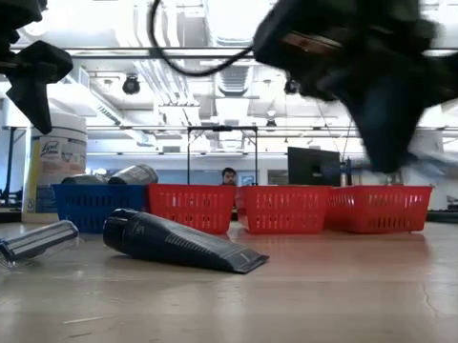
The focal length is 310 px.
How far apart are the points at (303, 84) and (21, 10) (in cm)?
27.1
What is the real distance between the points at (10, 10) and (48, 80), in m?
0.113
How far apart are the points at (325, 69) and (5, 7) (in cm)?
28.9
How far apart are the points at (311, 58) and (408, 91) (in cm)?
8.5
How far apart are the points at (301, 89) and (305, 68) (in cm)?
2.0
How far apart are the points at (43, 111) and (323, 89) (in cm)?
28.0
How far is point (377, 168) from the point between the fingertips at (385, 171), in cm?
0.6
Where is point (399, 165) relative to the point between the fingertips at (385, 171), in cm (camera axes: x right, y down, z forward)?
0.8, -0.4, -0.3
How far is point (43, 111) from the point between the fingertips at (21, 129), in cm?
3.3
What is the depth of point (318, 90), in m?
0.290
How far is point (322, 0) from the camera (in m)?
0.169
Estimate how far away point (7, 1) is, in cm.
26.6
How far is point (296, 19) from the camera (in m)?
0.172
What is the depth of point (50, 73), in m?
0.356
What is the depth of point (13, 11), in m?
0.289
